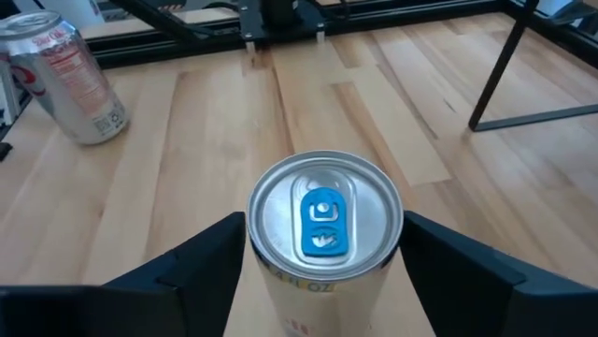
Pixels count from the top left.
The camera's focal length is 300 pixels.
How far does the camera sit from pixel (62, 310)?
roughly 3.6 cm
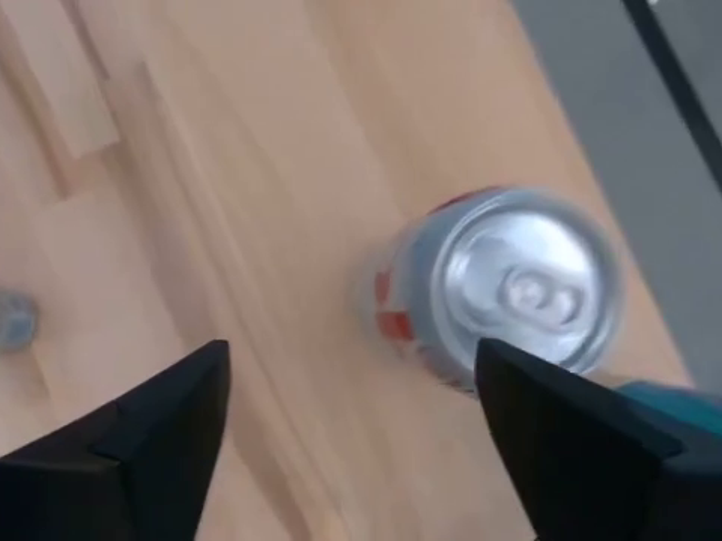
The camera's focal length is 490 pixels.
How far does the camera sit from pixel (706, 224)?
roughly 140.8 cm
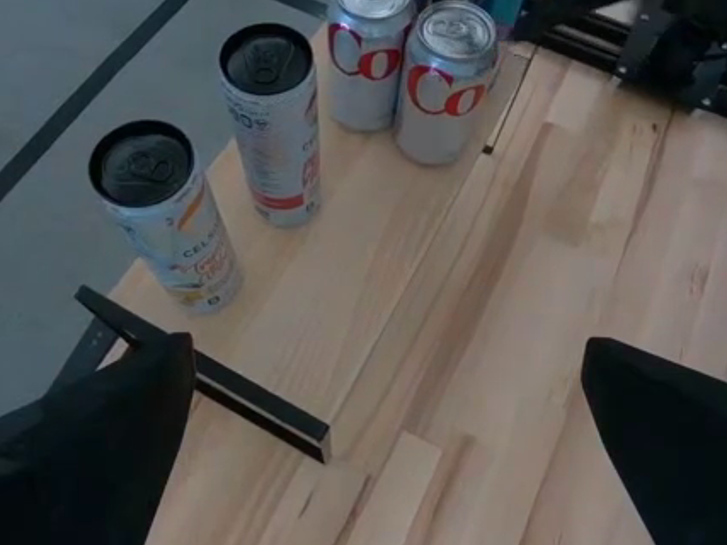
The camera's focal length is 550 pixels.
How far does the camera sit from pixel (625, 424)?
roughly 9.5 cm
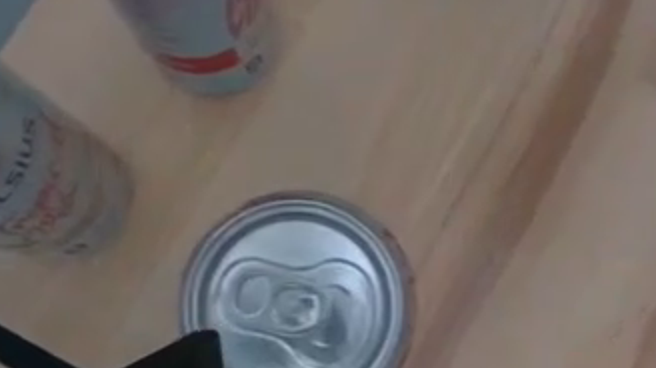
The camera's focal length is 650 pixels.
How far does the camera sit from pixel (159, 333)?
roughly 28.1 cm
